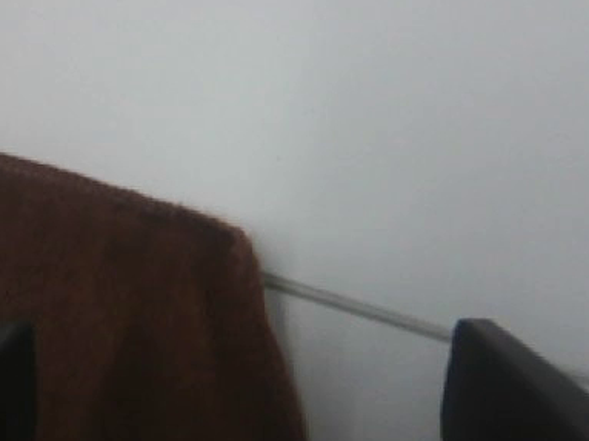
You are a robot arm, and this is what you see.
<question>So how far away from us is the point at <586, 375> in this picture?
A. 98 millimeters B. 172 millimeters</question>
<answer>B</answer>
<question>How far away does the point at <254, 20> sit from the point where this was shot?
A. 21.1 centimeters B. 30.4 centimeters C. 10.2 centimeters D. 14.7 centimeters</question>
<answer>A</answer>
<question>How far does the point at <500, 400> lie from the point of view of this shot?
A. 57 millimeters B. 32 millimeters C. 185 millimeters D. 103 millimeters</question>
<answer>D</answer>
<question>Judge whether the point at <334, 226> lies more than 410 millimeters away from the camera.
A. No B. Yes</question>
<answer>A</answer>
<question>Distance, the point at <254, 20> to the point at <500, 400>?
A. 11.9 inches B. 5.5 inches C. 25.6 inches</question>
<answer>B</answer>
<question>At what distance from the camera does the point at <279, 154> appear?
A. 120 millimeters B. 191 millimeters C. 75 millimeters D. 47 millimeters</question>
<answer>B</answer>
